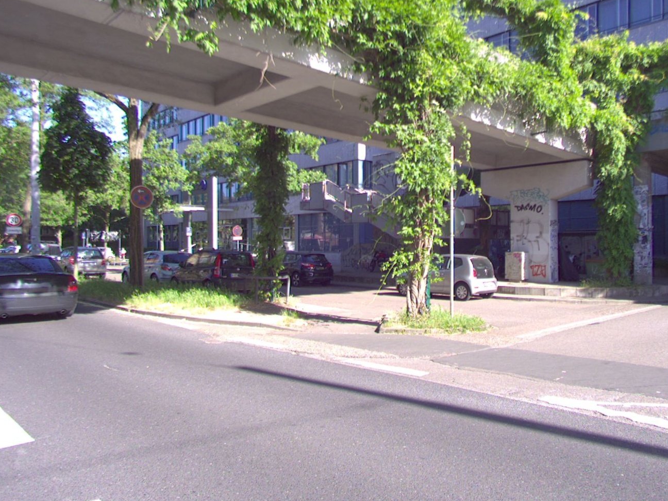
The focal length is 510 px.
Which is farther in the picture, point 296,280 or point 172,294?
point 296,280

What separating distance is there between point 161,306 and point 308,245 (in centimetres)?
3077

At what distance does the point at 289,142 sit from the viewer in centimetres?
1424

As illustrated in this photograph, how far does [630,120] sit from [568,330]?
10.5 m

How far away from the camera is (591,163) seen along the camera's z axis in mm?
17559

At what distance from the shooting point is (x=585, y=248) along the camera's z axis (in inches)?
980

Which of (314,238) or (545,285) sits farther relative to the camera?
(314,238)

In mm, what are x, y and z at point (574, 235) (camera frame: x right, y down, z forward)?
(12286, -716, 25304)

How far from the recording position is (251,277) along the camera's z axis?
1367cm

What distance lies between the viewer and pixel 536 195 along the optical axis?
1863 centimetres

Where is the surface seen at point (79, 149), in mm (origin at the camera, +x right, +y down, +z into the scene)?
(-9117, -3563, 19254)

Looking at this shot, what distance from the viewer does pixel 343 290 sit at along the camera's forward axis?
2179 centimetres

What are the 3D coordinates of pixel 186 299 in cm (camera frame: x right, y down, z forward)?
(-377, 123, 1361)

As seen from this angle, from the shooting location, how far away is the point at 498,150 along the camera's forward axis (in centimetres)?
1877

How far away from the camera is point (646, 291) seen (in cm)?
1659

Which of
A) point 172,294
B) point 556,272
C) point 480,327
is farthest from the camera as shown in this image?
point 556,272

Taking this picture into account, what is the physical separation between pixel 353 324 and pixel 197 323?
3375 millimetres

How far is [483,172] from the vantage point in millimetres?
20292

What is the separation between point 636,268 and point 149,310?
16.3m

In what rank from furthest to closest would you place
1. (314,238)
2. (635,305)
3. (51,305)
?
(314,238)
(635,305)
(51,305)

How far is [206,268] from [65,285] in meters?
5.25

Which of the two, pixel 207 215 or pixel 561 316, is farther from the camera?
pixel 207 215

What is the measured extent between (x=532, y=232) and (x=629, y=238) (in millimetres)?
3328
